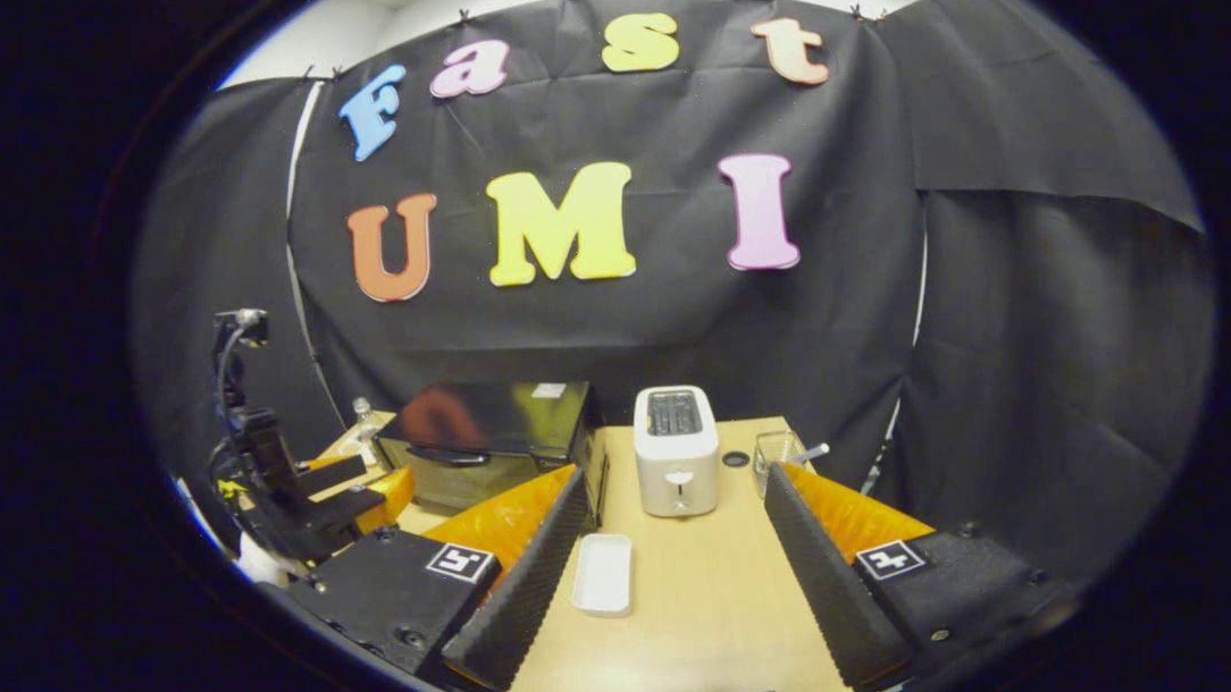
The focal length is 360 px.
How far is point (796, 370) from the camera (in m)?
0.866
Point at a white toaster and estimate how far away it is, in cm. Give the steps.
Position in the image: (675, 464)
Endpoints: (636, 453), (719, 449)
Size in the image = √((719 − 636)² + (453 − 449)²) = 83 px
Actual size ≈ 11.5 cm
Distance = focal length × actual size ÷ size in the image = 360 × 11.5 ÷ 83 = 49.9 cm
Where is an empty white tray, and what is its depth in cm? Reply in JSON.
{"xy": [603, 574], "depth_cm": 38.3}
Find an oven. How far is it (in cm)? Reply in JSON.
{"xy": [487, 438], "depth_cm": 45.0}
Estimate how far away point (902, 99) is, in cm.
62.4
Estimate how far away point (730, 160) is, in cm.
74.4
